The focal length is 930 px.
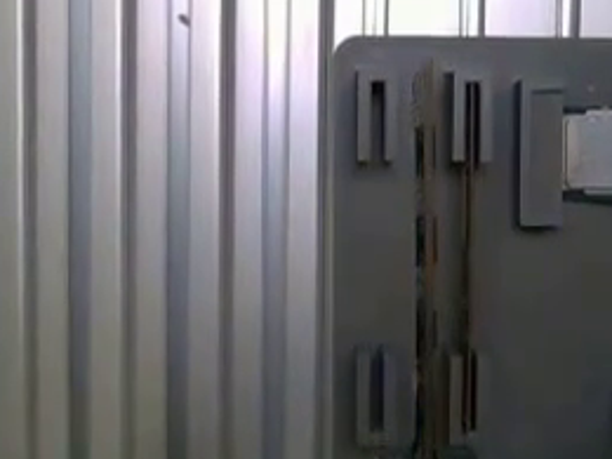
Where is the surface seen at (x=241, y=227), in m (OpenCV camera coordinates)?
(-0.026, -0.001, 0.377)

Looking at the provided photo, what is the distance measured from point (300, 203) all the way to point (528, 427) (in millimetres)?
130

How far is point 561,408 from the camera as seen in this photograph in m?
0.378

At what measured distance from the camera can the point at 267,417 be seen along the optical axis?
38.5 centimetres

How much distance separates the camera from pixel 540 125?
35.9cm

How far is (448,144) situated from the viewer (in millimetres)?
363

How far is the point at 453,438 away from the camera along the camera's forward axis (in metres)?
0.358

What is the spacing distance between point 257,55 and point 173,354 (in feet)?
0.411

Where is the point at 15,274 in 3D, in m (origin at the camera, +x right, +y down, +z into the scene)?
(-0.116, 0.018, 0.381)

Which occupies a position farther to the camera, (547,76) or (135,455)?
(135,455)

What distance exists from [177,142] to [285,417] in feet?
0.394

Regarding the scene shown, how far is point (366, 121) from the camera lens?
0.356 m

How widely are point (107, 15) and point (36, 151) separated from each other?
61 mm

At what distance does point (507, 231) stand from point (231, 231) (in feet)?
0.362

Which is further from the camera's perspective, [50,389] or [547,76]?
[50,389]

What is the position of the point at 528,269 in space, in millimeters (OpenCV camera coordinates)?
(90, 16, 372)

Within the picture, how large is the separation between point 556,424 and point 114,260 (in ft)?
0.628

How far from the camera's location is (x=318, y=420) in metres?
0.384

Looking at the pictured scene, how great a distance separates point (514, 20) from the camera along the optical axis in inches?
14.39

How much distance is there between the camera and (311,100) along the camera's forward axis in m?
0.371
